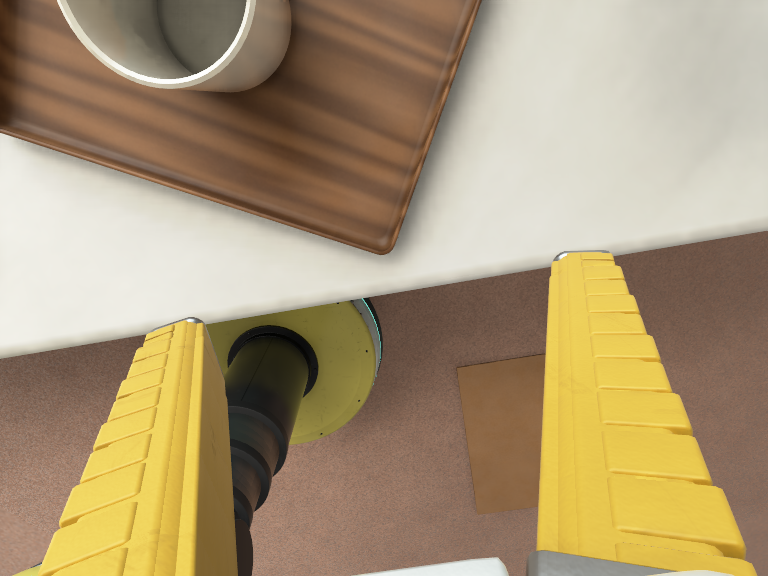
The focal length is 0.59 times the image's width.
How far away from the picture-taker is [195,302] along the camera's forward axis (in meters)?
0.363

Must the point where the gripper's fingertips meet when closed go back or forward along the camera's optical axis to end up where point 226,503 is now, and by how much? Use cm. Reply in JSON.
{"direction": "back", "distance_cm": 6.3}

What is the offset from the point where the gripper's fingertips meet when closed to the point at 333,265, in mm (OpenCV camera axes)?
(-37, -29, 183)

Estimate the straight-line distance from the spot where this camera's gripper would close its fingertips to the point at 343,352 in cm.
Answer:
84.5

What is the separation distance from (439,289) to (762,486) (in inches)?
48.48

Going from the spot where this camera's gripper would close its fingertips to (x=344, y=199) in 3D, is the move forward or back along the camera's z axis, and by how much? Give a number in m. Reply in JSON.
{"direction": "forward", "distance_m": 0.163}

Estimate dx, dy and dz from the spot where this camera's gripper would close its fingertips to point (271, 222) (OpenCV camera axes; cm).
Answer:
(-8.1, -6.0, 17.2)

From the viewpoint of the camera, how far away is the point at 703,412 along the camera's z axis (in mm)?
1350

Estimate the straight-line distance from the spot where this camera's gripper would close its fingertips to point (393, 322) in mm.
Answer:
1086

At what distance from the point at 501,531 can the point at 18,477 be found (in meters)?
1.544

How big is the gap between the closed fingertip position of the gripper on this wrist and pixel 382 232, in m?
0.179

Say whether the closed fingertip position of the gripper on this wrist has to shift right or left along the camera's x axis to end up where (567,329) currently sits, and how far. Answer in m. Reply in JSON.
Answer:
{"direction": "right", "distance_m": 0.045}

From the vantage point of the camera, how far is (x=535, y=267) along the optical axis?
1.176ft

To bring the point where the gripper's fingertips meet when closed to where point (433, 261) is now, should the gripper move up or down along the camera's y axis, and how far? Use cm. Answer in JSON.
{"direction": "up", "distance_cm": 3.2}

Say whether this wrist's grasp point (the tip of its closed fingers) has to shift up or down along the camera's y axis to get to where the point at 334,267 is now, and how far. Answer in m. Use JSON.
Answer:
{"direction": "up", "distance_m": 0.027}

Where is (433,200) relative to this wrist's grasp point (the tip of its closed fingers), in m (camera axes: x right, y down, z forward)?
(0.037, -0.075, 0.166)

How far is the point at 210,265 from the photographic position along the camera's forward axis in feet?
1.154

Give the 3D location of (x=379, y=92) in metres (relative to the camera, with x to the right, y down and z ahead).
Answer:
(-0.003, -0.129, 0.306)

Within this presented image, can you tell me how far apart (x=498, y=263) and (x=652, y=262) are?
40.68 inches

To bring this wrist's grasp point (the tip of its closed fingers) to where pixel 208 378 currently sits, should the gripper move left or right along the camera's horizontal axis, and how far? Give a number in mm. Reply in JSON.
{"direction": "left", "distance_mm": 49}
